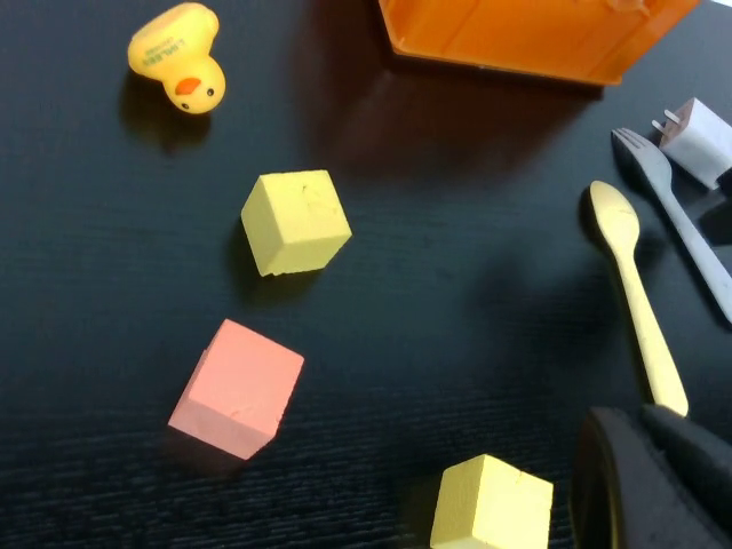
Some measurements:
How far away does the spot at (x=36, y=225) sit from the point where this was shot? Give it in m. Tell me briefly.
The spot at (x=36, y=225) has a depth from the camera of 0.300 m.
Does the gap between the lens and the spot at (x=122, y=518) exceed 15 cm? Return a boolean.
True
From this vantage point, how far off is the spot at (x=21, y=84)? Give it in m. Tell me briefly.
In this image, the depth of the spot at (x=21, y=84) is roughly 0.330 m.
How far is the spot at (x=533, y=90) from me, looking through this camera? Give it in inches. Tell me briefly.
Relative to the camera, the spot at (x=533, y=90) sits at a depth of 19.7 in.
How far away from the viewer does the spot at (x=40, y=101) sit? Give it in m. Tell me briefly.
The distance from the camera to the spot at (x=40, y=101) is 0.330 m.
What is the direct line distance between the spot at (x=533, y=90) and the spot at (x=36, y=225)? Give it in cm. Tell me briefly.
Measured in 3D, the distance from the spot at (x=533, y=90) to the spot at (x=36, y=225) is 35.1 cm.
